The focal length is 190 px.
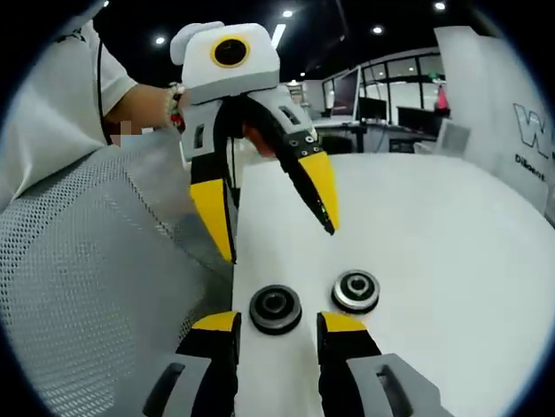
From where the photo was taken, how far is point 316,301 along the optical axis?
15.2 centimetres

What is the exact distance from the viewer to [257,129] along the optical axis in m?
0.144

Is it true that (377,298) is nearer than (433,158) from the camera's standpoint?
Yes

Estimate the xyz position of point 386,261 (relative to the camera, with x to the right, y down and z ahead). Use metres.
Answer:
(0.124, 0.058, 0.180)

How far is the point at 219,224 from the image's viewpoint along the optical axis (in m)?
0.093

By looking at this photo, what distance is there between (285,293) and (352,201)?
0.223 meters

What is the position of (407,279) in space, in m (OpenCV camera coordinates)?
(0.135, 0.072, 0.150)

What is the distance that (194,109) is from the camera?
0.407 ft

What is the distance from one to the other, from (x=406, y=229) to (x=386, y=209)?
0.058m

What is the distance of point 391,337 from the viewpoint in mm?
104

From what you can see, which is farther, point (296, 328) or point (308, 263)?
point (308, 263)

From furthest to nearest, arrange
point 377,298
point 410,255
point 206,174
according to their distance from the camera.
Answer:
point 410,255 > point 377,298 > point 206,174

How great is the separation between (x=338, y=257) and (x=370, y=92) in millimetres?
4419

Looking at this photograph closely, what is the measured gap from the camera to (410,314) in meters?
0.116

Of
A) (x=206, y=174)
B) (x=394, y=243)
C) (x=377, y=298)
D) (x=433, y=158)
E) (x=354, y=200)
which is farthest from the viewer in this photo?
(x=433, y=158)

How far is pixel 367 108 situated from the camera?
6.778 feet

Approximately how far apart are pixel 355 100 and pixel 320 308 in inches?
27.43

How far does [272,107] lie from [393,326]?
7.87 inches

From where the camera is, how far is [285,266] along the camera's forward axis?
0.196m

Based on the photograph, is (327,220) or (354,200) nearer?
(327,220)

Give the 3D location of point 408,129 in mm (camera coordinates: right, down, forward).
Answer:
(1599, -1010, 1752)

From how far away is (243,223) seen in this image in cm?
28.7

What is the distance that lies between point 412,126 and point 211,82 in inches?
124.87
